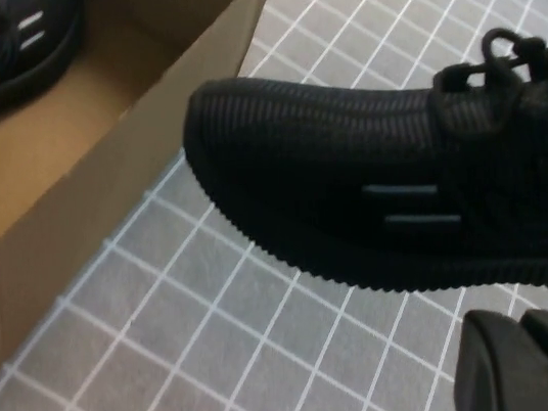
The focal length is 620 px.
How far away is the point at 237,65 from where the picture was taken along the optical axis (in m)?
0.489

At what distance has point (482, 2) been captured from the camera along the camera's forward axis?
0.705 meters

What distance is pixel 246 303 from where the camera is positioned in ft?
1.385

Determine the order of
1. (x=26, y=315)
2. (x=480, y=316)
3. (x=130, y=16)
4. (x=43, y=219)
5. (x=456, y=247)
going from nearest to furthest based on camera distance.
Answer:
1. (x=480, y=316)
2. (x=456, y=247)
3. (x=43, y=219)
4. (x=26, y=315)
5. (x=130, y=16)

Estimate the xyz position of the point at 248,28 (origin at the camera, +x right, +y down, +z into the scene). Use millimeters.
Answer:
(-18, -128, 455)

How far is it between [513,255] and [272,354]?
0.211m

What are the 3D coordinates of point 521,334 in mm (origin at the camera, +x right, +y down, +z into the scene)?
(39, 20, 97)

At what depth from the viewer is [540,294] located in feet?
1.629

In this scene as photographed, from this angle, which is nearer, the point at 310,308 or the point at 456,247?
the point at 456,247

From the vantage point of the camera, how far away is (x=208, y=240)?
441 mm

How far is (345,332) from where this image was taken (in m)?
0.430

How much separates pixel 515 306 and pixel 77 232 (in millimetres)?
335

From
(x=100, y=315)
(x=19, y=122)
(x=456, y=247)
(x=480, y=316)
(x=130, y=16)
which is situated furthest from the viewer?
(x=130, y=16)

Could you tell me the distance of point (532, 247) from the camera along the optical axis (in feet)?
0.763

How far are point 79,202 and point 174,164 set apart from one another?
0.504 feet

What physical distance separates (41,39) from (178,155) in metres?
0.122

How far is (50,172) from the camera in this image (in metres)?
0.430

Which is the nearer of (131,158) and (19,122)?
(131,158)

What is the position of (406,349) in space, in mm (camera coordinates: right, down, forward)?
(94, 102, 436)

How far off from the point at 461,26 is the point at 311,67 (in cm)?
20.5

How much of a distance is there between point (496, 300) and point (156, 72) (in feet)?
1.060

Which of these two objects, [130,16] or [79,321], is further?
[130,16]

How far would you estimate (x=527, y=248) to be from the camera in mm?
233
